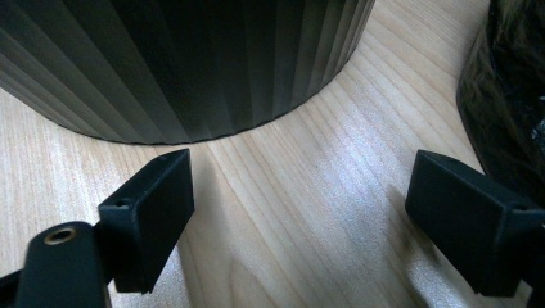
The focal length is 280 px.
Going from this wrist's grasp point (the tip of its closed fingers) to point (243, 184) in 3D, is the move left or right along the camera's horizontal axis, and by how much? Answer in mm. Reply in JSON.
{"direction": "left", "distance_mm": 20}

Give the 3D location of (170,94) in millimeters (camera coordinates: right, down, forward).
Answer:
(-32, -19, 88)

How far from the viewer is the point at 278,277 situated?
92 mm

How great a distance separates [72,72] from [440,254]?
12.8cm

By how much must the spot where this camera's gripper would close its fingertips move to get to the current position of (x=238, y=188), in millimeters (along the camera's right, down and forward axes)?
(-22, 7, -6)

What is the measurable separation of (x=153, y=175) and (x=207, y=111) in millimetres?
37

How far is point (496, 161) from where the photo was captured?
10.3cm

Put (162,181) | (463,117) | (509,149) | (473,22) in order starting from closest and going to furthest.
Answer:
(162,181), (509,149), (463,117), (473,22)

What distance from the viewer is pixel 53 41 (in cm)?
6.8

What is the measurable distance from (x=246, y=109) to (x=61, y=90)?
5.9cm

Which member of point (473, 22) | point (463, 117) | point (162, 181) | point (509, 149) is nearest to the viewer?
point (162, 181)

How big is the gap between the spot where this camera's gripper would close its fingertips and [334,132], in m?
0.02

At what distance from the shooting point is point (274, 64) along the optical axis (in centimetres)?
9.3

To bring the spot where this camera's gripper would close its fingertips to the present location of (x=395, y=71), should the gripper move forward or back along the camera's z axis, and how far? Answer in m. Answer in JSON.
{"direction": "forward", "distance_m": 0.020}

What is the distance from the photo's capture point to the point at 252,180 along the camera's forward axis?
0.11 metres

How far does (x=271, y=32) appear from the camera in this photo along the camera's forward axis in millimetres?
81

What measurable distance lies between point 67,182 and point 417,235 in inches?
5.21

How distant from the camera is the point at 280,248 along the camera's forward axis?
9.6 cm

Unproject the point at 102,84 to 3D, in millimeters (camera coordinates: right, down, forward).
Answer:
(-50, -20, 81)

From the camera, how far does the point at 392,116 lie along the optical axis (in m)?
0.12

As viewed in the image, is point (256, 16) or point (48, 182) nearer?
point (256, 16)

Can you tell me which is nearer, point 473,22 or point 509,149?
point 509,149

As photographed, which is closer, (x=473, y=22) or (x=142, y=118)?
(x=142, y=118)

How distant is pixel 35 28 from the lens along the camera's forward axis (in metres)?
0.07

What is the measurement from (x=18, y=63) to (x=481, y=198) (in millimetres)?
121

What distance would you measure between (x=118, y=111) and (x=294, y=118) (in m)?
0.07

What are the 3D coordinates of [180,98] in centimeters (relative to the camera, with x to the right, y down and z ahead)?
(-3.0, -1.8, 9.1)
